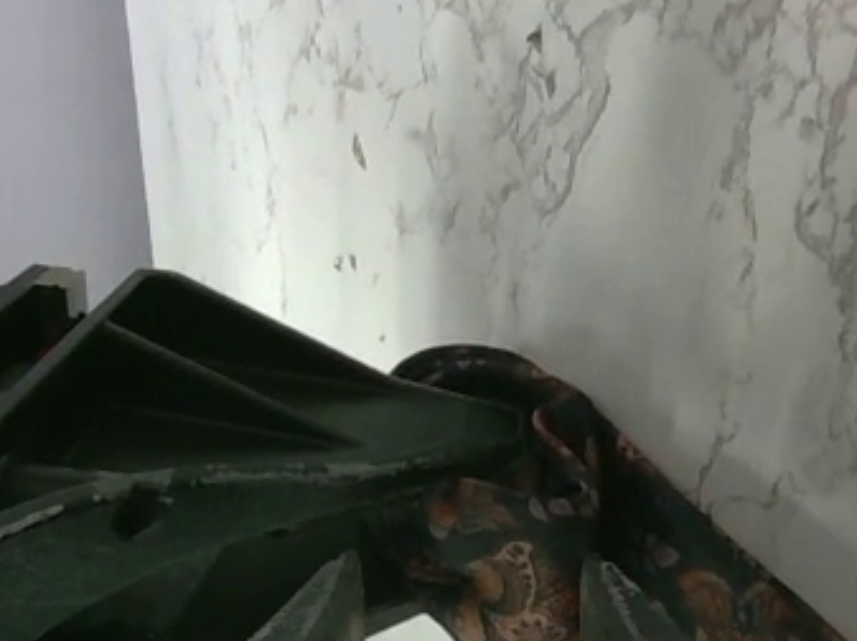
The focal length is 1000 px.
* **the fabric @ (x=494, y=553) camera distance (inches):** 6.8
